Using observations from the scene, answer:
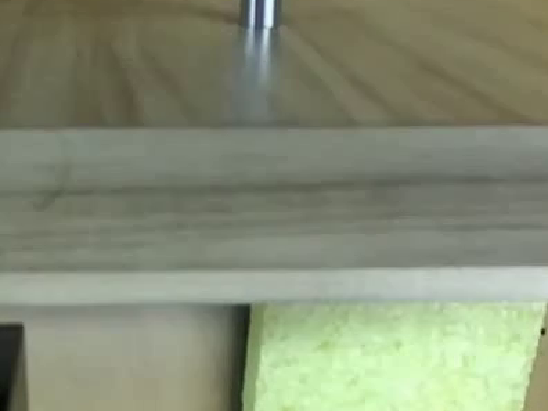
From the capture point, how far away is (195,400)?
0.865 ft

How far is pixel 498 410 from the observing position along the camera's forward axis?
0.257 m

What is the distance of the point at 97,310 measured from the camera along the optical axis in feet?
0.822

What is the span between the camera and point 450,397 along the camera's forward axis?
254mm

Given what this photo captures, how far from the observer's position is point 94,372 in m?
0.256

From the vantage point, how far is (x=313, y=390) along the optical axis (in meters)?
0.247

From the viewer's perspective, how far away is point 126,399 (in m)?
0.260

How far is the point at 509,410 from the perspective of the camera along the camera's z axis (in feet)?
0.845

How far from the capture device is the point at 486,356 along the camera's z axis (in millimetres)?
252
